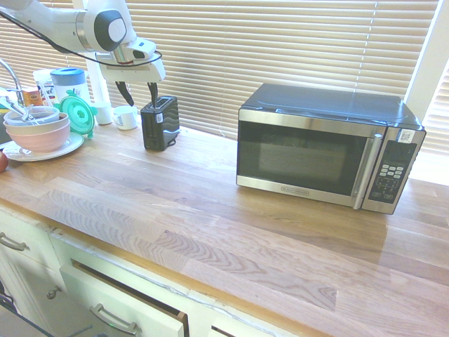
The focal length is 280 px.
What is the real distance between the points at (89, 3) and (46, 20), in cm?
10.0
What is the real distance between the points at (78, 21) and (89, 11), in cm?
3.3
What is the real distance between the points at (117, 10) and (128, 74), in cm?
19.0
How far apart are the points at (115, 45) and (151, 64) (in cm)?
12.8
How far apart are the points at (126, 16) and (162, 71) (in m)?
0.16
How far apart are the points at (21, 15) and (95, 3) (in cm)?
15.3
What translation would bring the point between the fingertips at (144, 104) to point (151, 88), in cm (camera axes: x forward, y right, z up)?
-6.5, 3.8, 3.2
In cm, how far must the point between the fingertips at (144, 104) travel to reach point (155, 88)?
8.6
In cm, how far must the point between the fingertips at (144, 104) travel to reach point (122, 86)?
8.7
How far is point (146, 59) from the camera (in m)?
0.76
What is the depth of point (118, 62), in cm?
78.6
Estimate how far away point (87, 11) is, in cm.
61.9
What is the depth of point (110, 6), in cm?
65.0
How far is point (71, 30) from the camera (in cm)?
62.8
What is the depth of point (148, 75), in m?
0.81
